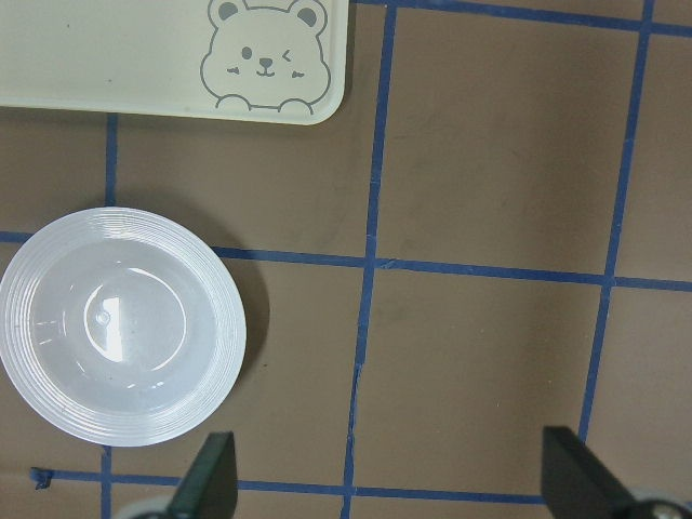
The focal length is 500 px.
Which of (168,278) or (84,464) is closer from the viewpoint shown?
(168,278)

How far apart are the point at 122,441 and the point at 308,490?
0.626 feet

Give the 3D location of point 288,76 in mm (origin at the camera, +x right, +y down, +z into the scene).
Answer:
(-58, -163, 452)

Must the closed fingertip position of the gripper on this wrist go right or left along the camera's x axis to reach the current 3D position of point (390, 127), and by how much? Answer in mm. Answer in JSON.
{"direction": "right", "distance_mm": 25}

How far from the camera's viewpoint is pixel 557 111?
47.0cm

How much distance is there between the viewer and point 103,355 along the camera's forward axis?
48.1 centimetres

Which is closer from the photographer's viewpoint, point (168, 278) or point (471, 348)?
point (168, 278)

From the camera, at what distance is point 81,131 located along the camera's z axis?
454 mm

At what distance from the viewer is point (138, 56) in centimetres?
44.5

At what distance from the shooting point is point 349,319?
0.492 metres

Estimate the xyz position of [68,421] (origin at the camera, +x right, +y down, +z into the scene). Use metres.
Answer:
(-0.266, 0.154, 0.466)

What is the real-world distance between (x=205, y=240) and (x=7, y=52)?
238 mm

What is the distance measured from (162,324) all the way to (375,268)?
0.212 metres

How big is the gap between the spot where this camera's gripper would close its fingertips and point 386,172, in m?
0.343

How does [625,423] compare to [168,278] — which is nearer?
[168,278]

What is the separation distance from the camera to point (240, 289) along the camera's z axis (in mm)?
483

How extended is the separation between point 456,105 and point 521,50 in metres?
0.077

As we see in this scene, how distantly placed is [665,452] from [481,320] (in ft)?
0.830

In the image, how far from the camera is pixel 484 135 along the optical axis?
47.1cm

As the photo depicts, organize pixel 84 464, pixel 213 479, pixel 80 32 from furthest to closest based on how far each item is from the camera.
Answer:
pixel 84 464
pixel 80 32
pixel 213 479

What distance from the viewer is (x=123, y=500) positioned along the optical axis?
511 millimetres

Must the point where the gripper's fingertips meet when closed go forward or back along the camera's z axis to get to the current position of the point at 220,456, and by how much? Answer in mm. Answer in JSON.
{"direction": "back", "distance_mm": 29}

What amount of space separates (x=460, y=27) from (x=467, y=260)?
0.215 meters

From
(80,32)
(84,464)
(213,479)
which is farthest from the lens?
(84,464)

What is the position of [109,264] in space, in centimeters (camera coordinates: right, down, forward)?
(-22.4, 0.8, 46.0)

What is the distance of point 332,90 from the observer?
17.94 inches

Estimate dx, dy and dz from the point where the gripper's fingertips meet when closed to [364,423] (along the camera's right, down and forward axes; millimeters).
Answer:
(2, 110, 350)
